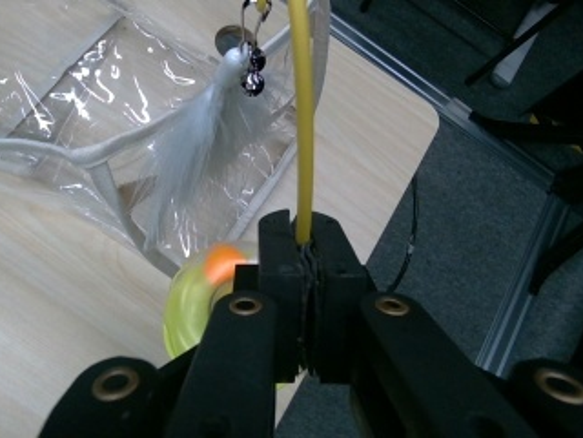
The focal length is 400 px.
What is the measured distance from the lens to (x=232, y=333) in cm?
6.5

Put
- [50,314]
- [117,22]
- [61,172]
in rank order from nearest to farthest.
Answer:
[50,314] < [61,172] < [117,22]

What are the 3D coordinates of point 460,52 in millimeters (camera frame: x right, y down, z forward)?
(551, -549, 1344)

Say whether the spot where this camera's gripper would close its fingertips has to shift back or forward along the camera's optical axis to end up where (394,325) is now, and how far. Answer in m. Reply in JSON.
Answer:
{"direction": "back", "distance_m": 0.044}

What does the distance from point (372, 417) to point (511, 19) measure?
1.709m

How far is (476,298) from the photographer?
1145 millimetres

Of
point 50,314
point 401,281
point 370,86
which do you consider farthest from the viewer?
point 401,281

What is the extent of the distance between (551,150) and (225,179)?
4.286ft

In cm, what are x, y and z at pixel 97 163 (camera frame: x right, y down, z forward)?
(-9.6, -2.7, 18.8)

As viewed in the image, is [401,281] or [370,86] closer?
[370,86]

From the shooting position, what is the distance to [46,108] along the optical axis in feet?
1.218

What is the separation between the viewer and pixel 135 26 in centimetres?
41.7

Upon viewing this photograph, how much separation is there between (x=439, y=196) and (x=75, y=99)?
104.0 centimetres

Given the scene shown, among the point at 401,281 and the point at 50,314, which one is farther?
the point at 401,281

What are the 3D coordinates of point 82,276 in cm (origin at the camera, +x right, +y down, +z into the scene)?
(-19.0, 5.2, 34.5)

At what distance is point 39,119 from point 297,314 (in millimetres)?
395

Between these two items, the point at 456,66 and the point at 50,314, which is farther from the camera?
the point at 456,66

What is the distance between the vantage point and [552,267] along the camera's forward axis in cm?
117.0

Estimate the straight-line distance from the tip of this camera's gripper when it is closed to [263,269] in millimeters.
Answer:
31

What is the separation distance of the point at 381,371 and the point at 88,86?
42.5 centimetres

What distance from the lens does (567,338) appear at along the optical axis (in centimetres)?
117.7

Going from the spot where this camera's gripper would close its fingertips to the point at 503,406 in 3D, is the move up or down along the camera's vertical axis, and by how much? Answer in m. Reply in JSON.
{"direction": "down", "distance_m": 0.017}

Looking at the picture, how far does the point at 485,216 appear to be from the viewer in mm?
1213

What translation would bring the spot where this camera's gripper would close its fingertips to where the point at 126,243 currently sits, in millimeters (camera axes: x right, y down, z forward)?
(-155, 17, 249)

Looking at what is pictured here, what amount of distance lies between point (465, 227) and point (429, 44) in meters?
0.607

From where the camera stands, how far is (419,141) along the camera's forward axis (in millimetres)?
472

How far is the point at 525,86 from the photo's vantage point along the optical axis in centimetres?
137.5
